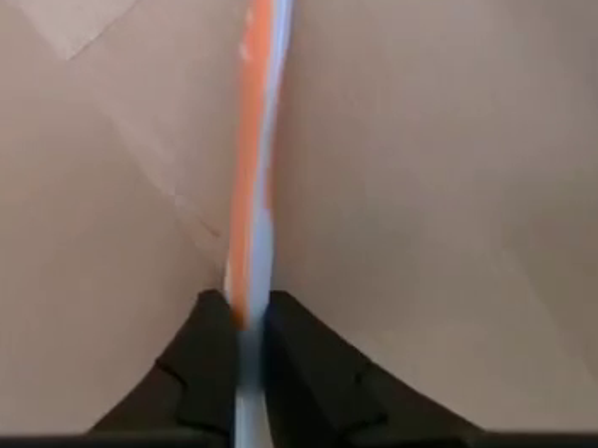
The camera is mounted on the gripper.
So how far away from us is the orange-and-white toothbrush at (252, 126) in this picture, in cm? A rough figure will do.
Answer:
9 cm
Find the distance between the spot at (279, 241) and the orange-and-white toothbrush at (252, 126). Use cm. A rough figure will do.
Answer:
2 cm
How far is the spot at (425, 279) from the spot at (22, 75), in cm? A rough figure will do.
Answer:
8 cm
